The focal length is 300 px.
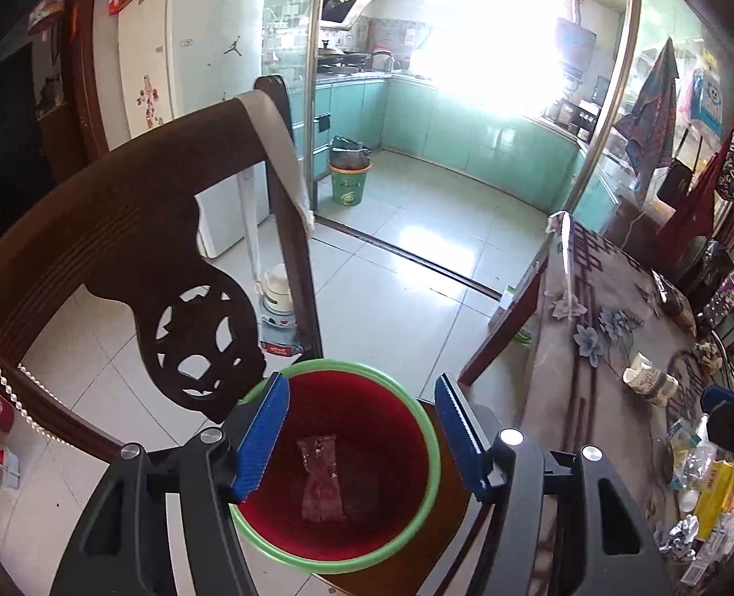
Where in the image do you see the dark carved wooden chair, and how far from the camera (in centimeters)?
(123, 251), 18.8 centimeters

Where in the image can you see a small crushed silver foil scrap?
(682, 532)

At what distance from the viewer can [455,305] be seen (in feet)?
4.35

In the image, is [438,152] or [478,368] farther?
[438,152]

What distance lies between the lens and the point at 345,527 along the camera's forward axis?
35.7 centimetres

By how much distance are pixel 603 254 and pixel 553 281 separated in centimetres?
20.7

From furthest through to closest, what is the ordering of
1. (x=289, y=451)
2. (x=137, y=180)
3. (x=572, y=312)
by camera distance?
(x=289, y=451), (x=572, y=312), (x=137, y=180)

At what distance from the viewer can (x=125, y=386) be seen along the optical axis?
2.830 ft

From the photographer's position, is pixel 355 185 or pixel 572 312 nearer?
pixel 572 312

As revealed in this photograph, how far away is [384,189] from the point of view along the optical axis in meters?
2.00

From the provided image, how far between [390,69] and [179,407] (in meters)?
2.99

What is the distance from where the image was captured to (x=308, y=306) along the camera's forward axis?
1.520 ft

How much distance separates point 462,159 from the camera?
2.28 metres

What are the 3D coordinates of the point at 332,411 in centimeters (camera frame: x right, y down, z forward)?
(-5.2, 16.8, 41.3)

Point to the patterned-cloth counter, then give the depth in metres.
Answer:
(598, 366), 0.282 metres

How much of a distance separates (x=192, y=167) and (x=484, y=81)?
110.50 inches

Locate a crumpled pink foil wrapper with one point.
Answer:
(322, 479)

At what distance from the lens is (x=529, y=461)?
6.0cm

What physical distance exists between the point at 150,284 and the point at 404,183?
2.11 m

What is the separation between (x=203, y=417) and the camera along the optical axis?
870 mm

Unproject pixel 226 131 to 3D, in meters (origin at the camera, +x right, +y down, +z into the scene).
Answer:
(-0.140, -0.168, 0.236)
